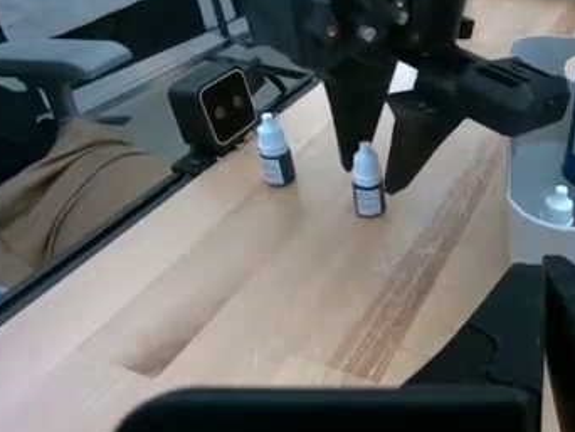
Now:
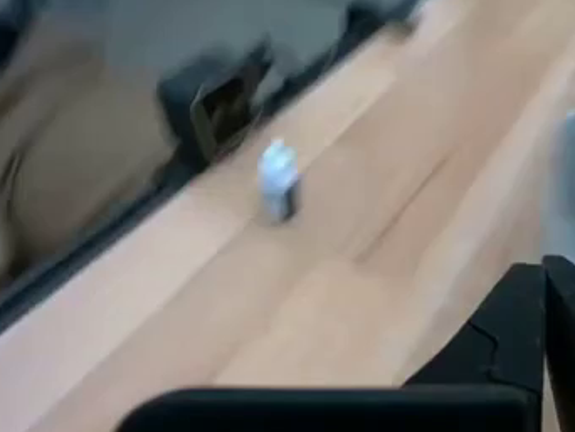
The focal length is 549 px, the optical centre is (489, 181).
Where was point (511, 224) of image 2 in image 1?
[482, 164]
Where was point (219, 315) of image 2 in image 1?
[234, 252]
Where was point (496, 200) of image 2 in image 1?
[467, 150]
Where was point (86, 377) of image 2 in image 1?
[128, 302]
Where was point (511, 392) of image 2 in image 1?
on the gripper
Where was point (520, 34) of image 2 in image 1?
[481, 35]
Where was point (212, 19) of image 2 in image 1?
hidden
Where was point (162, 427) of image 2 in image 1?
on the gripper
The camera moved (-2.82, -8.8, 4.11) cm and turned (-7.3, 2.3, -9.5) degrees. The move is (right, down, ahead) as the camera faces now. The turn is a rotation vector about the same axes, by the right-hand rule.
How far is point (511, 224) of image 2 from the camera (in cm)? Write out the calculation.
Match in image 1: (482, 164)
Lens distortion: small
Corrected for the turn = (482, 164) rotated by (7.3, -2.3, 9.5) degrees = (469, 91)
Parallax in y = 91 - 224 = -133 px
Pixels from centre = 91 - 181 = -90 px
Depth = (focal length * move down - pixels from centre * move ahead) / parallax = (549 * (-8.8) - (-90) * 4.11) / (-133) = (-4831.2 - (-369.9)) / (-133) = -4461.3 / (-133) = 33.5 cm
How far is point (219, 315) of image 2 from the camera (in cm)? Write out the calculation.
Match in image 1: (234, 252)
Lens distortion: small
Corrected for the turn = (234, 252) rotated by (7.3, -2.3, 9.5) degrees = (205, 137)
Parallax in y = 137 - 315 = -178 px
Pixels from centre = 137 - 181 = -44 px
Depth = (focal length * move down - pixels from centre * move ahead) / parallax = (549 * (-8.8) - (-44) * 4.11) / (-178) = (-4831.2 - (-180.84)) / (-178) = -4650.36 / (-178) = 26.1 cm
